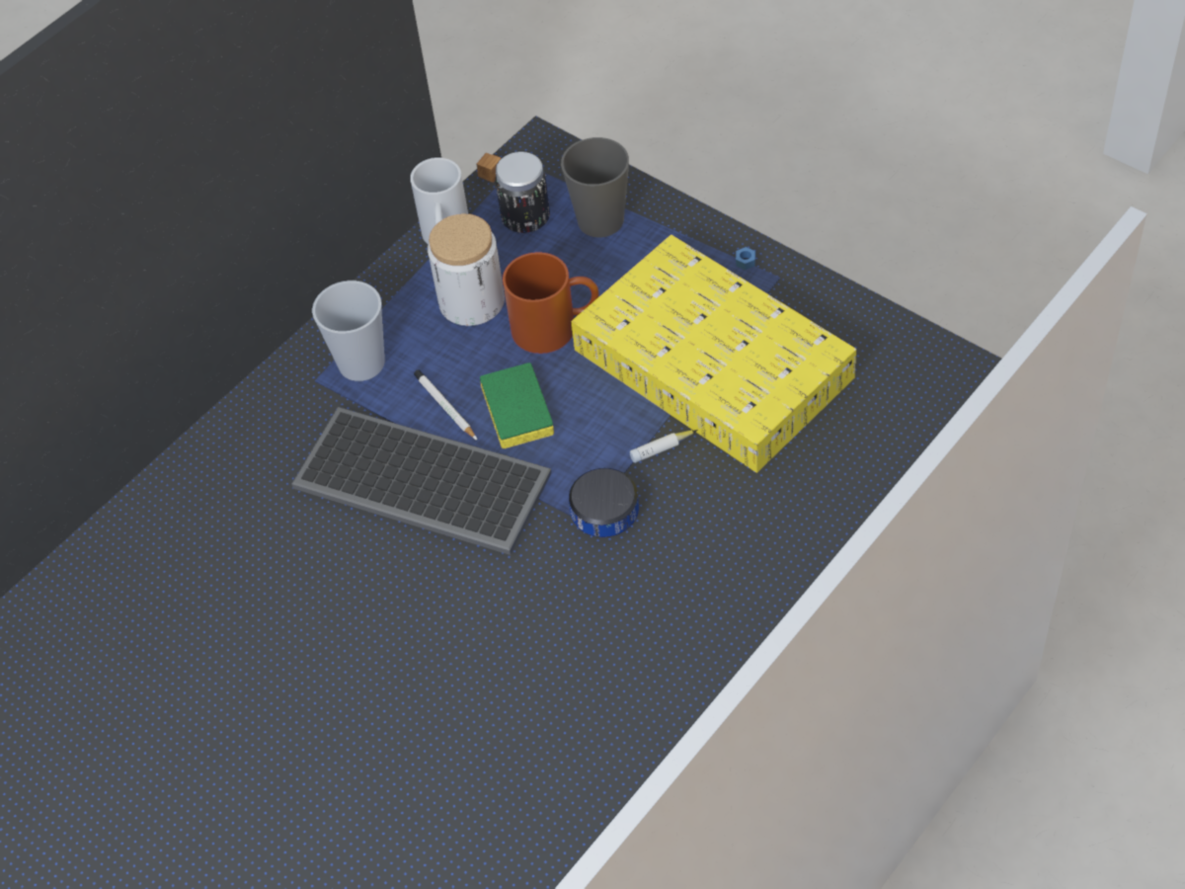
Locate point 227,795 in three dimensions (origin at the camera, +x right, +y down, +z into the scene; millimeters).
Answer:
(-414, 398, 2142)

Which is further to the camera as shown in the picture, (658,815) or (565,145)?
(565,145)

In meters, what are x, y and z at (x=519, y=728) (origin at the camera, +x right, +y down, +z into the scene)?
(-0.083, 0.326, 2.167)

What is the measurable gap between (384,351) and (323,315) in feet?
0.357

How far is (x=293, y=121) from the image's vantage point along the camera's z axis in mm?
2713

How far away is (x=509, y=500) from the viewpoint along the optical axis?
233.9 cm

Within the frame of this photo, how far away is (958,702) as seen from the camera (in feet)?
8.429

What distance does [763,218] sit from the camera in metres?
3.575

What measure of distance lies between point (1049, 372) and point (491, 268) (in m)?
0.749

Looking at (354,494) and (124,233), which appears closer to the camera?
(354,494)

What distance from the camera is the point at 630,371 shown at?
7.943ft

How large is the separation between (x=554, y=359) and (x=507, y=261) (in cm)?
19.0

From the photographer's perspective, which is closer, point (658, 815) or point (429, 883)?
point (658, 815)

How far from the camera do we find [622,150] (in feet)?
8.373

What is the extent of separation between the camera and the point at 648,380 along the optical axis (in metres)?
2.402

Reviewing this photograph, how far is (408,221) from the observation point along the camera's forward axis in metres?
3.069

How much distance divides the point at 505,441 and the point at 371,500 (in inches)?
7.25
